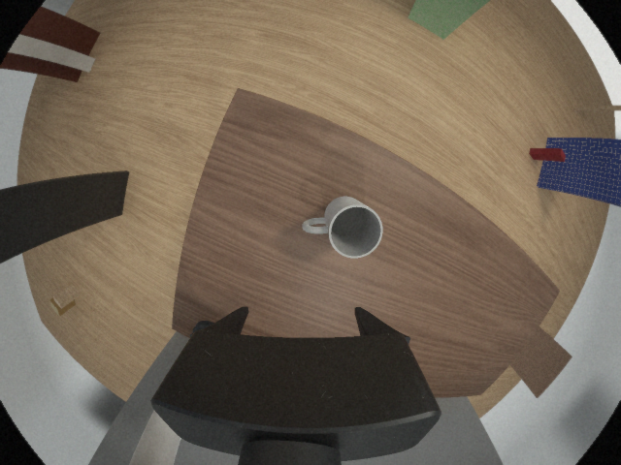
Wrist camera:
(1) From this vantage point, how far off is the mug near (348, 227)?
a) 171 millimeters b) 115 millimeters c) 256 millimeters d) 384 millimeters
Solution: d)
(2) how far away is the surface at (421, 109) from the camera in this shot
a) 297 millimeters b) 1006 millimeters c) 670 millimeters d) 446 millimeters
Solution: b)
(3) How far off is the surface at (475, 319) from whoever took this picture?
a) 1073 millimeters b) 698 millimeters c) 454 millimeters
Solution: c)
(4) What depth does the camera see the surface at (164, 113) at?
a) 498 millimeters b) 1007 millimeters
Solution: b)
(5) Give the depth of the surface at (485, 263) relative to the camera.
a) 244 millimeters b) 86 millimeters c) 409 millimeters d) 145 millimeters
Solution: c)
